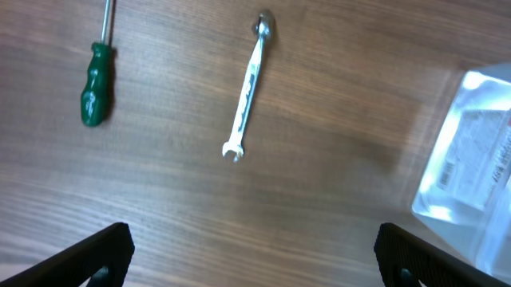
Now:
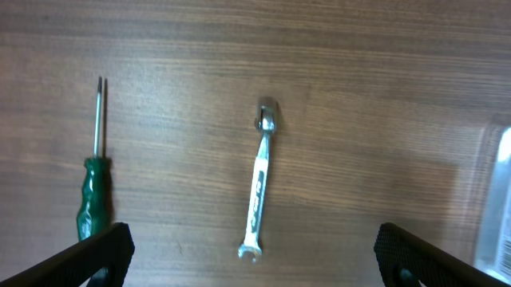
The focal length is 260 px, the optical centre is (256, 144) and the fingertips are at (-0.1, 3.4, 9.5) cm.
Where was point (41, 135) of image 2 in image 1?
[51, 15]
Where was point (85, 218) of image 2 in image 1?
[88, 97]
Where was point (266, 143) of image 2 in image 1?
[259, 47]
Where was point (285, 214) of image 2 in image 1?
[268, 124]
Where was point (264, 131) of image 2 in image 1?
[260, 35]
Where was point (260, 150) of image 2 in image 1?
[253, 55]
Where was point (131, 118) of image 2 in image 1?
[138, 12]
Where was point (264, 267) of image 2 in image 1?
[244, 167]
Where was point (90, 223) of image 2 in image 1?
[93, 102]
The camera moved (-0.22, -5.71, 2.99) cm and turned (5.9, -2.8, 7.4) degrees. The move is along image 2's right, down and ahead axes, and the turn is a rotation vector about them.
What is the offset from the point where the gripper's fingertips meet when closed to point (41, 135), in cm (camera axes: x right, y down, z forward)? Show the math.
In image 1: (51, 15)
Lens distortion: small
Corrected for the turn = (51, 15) rotated by (-5.9, 2.8, -7.4) degrees = (66, 75)
Disparity in y = 75 − 135 = -60 px
Pixels from centre = 75 − 144 = -69 px
Depth = (focal length × move down − pixels from centre × move ahead) ÷ disparity = (260 × (-5.71) − (-69) × 2.99) ÷ (-60) = (-1484.6 − (-206.31)) ÷ (-60) = -1278.29 ÷ (-60) = 21.3 cm
Right of the camera ≈ -17.8 cm
Down from the camera ≈ -0.8 cm
Offset = (right, down, depth) − fingertips = (-17.8, -0.8, 21.3) − (-0.1, 3.4, 9.5) = (-17.7, -4.2, 11.8) cm
Between the fingers? no
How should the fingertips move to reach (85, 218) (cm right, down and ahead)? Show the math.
In image 1: (88, 97)
Lens distortion: small
Corrected for the turn = (88, 97) rotated by (-5.9, 2.8, -7.4) degrees = (104, 145)
Disparity in y = 145 − 218 = -73 px
Pixels from centre = 145 − 144 = 1 px
Depth = (focal length × move down − pixels from centre × move ahead) ÷ disparity = (260 × (-5.71) − 1 × 2.99) ÷ (-73) = (-1484.6 − 2.99) ÷ (-73) = -1487.59 ÷ (-73) = 20.4 cm
Right of the camera ≈ -13.6 cm
Down from the camera ≈ 5.9 cm
Offset = (right, down, depth) − fingertips = (-13.6, 5.9, 20.4) − (-0.1, 3.4, 9.5) = (-13.5, 2.5, 10.9) cm
Between the fingers? no
